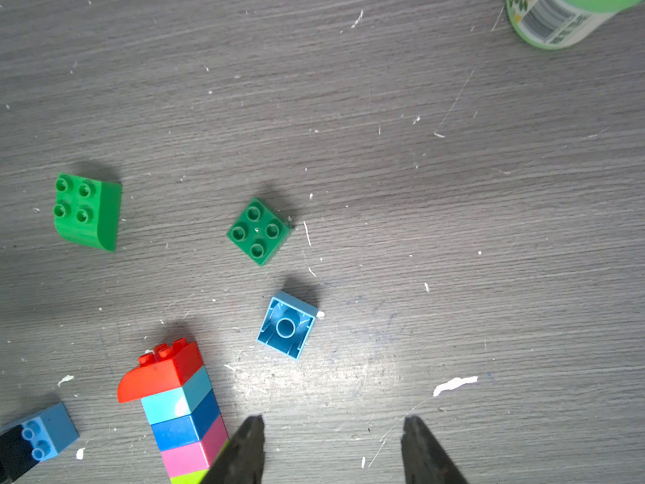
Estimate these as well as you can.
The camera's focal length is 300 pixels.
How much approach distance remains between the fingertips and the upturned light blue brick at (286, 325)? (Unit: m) 0.106m
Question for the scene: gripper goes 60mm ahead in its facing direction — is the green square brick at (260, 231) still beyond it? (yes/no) yes
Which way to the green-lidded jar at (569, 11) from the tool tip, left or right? right
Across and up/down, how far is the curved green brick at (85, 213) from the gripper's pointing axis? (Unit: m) left by 0.173m; up by 0.021m
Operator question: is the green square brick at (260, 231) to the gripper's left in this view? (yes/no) yes
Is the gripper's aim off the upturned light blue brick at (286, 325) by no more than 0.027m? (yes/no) no
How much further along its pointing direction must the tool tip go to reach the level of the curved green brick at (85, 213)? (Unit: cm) 13.2cm
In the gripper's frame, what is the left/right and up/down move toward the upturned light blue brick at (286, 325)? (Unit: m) left by 0.039m; down by 0.046m
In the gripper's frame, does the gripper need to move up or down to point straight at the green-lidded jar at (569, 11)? up
